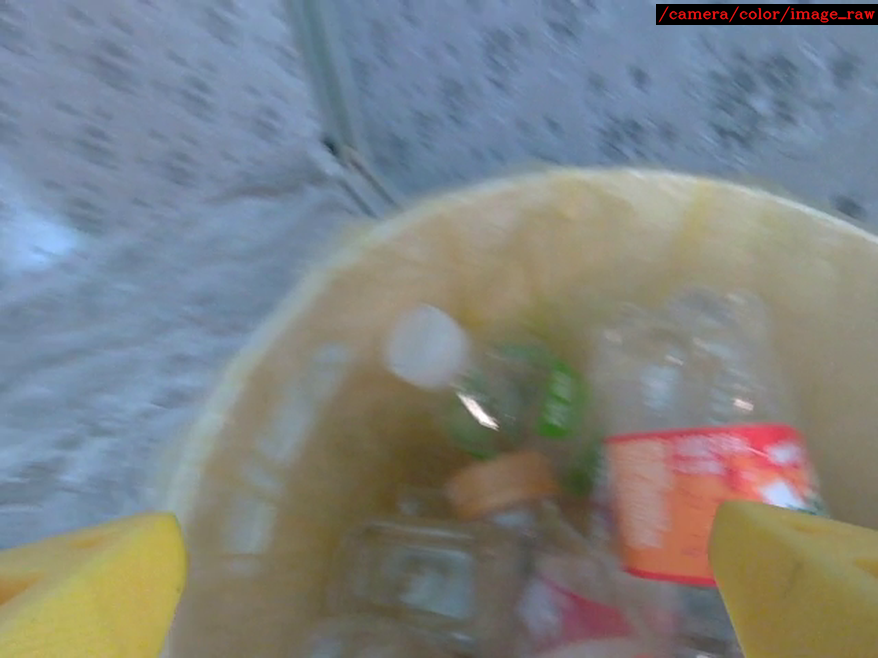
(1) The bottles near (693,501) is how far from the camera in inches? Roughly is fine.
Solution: Around 6 inches.
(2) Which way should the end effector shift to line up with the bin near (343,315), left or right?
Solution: Left!
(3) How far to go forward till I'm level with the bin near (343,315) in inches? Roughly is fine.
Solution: Around 5 inches forward.
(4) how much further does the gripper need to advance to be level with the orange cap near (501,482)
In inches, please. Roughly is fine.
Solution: The orange cap near (501,482): 4 inches.
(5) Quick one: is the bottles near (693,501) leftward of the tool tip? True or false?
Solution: False
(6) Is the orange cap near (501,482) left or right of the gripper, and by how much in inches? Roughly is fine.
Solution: That's 1 inch right.
